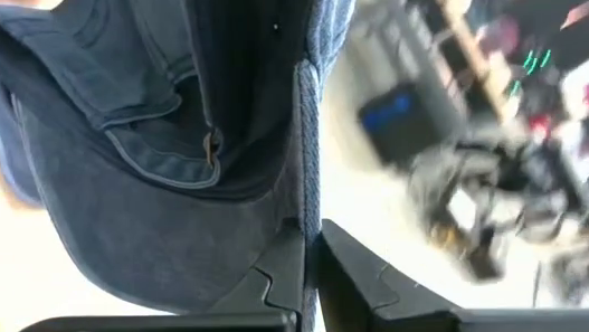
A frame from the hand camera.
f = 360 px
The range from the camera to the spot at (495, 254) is 291.4 centimetres.
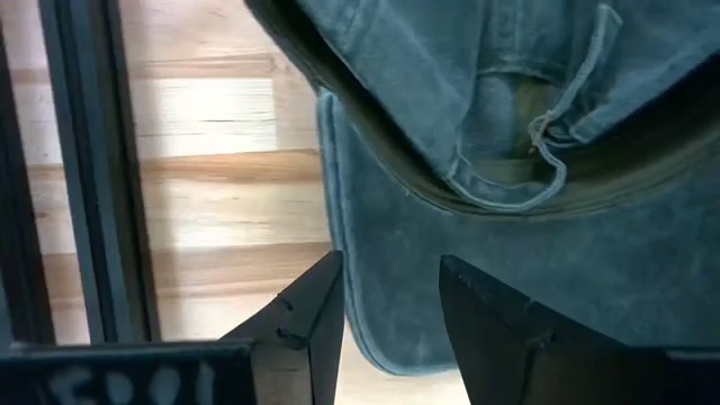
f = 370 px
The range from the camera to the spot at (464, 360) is 8.8 centimetres.
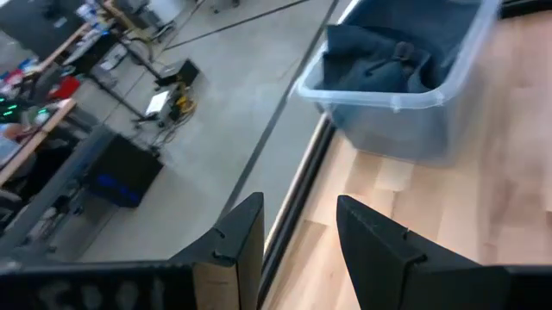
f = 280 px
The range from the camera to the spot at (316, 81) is 36.6 centimetres.
